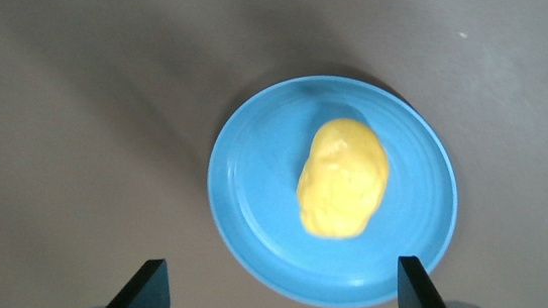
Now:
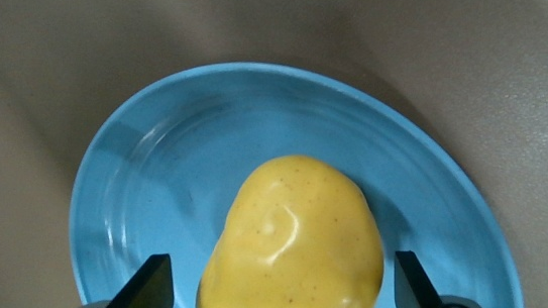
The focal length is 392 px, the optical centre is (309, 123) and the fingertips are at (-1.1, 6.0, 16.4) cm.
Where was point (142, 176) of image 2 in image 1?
[244, 147]
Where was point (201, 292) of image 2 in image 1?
[301, 189]
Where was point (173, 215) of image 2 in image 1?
[263, 167]
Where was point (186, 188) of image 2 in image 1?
[271, 150]
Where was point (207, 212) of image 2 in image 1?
[285, 161]
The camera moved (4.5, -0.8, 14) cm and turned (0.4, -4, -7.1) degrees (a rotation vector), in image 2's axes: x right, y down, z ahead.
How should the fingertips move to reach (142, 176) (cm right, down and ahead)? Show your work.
In image 1: (244, 147)
Lens distortion: small
With the camera's turn undone = (244, 147) rotated by (-0.4, 4, 7.1) degrees = (269, 143)
Disparity in x = 269 − 142 = 127 px
Pixels from centre = 269 − 309 = -40 px
Depth = (focal length × move right − pixels from centre × move ahead) / disparity = (392 × 4.5 − (-40) × 14) / 127 = (1764 − (-560)) / 127 = 2324 / 127 = 18.3 cm
Right of the camera = (x − centre x) × depth / focal length = (142 − 309) × 18.3 / 392 = -7.8 cm
Down from the camera = (y − centre y) × depth / focal length = (176 − 123) × 18.3 / 392 = 2.5 cm
Offset = (right, down, depth) − fingertips = (-7.8, 2.5, 18.3) − (-1.1, 6.0, 16.4) = (-6.7, -3.5, 1.9) cm
If I closed now, would that point be between the fingertips? no
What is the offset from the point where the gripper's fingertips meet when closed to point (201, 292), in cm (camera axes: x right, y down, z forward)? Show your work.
In image 1: (301, 189)
Lens distortion: small
With the camera's turn undone = (301, 189) rotated by (-0.4, 4, 7.1) degrees = (320, 192)
Disparity in x = 320 − 201 = 119 px
Pixels from centre = 320 − 309 = 11 px
Depth = (focal length × move right − pixels from centre × move ahead) / disparity = (392 × 4.5 − 11 × 14) / 119 = (1764 − 154) / 119 = 1610 / 119 = 13.5 cm
Right of the camera = (x − centre x) × depth / focal length = (201 − 309) × 13.5 / 392 = -3.7 cm
Down from the camera = (y − centre y) × depth / focal length = (292 − 123) × 13.5 / 392 = 5.8 cm
Offset = (right, down, depth) − fingertips = (-3.7, 5.8, 13.5) − (-1.1, 6.0, 16.4) = (-2.6, -0.2, -2.9) cm
If I closed now, would that point be between the fingertips? maybe
